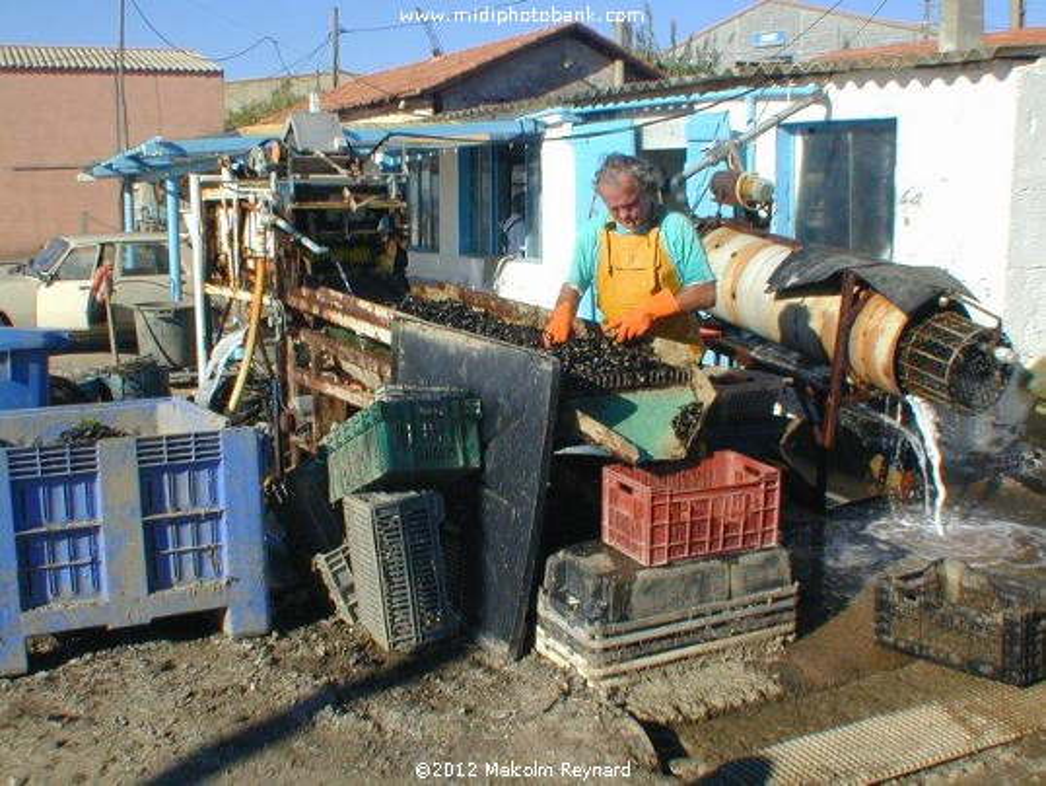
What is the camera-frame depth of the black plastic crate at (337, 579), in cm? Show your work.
Opposite edges: (336, 546), (351, 625)
Real size parallel to the image plane ~ 36.0 cm
Apparent size = sqrt((351 - 336)**2 + (625 - 546)**2) = 80 px
Focal length ~ 1210 px
Distance from the camera = focal length * real size / apparent size = 1210 * 36.0 / 80 = 544.5 cm
